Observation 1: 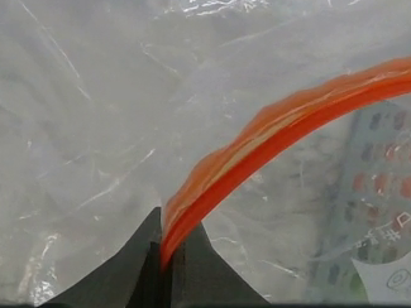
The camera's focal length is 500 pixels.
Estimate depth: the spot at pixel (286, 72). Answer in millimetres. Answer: 345 mm.
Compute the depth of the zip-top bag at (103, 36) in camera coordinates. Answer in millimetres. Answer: 289 mm.
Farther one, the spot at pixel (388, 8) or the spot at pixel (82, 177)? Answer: The spot at pixel (388, 8).
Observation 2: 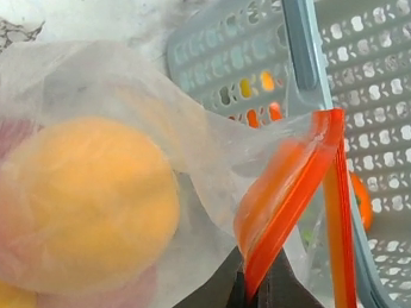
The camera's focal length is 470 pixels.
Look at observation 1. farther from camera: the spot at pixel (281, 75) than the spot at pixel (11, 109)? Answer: Yes.
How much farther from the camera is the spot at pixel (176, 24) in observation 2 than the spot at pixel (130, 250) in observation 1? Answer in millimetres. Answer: 317 mm.
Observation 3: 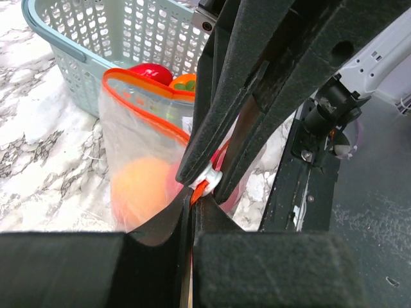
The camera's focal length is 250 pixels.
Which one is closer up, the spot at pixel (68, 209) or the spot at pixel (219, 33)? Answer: The spot at pixel (219, 33).
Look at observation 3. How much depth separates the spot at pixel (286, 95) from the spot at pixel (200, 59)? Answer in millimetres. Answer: 47 mm.
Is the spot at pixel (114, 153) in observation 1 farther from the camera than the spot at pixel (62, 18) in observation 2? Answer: No.
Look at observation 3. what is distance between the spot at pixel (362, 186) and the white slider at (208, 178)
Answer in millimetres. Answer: 540 mm.
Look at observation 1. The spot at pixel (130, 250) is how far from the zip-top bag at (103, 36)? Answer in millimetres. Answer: 209 mm.
